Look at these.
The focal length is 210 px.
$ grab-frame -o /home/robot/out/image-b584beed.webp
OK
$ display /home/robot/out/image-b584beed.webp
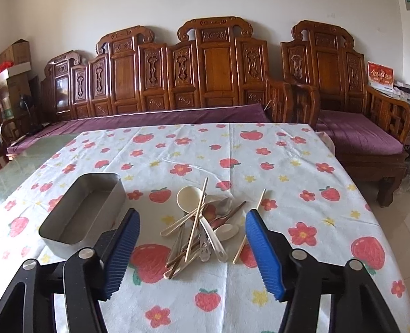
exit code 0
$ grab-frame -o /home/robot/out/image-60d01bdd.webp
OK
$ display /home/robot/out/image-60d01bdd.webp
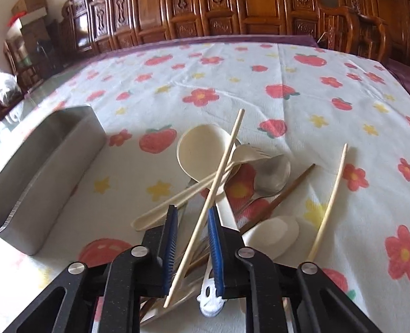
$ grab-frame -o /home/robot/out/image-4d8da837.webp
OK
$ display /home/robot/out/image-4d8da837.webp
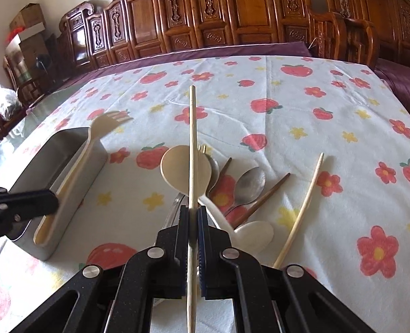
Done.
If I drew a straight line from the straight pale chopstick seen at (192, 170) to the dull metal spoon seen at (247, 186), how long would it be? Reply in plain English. About 9.2 cm apart.
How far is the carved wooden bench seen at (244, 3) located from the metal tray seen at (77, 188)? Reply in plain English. About 120.7 cm.
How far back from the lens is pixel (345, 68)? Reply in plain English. Pixel (345, 68) sits about 40.3 cm away.
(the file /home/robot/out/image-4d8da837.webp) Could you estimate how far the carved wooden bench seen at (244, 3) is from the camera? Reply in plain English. The depth is 87.6 cm.
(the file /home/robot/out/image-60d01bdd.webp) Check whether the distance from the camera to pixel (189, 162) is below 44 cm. Yes.
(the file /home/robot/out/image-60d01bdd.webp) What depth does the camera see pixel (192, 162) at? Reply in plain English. Around 19.2 cm.
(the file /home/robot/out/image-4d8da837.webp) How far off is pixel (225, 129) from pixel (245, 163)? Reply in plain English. They're about 7.8 cm apart.
